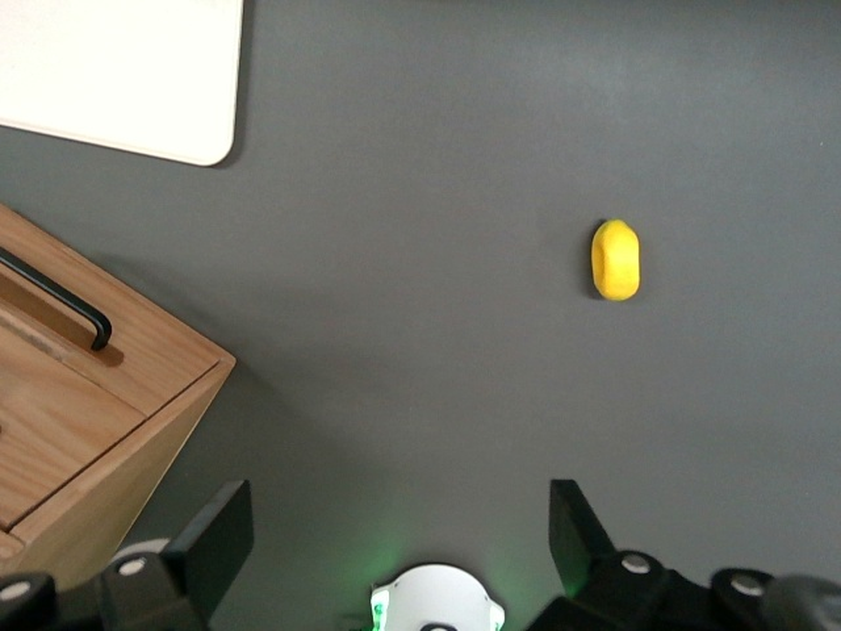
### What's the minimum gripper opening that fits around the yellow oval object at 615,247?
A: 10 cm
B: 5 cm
B

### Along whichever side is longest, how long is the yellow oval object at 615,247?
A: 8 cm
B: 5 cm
A

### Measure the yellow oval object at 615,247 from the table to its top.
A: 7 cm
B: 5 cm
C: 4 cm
B

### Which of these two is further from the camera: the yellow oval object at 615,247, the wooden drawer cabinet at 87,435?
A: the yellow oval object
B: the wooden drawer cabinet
A

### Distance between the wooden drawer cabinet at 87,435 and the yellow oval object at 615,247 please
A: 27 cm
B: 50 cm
B

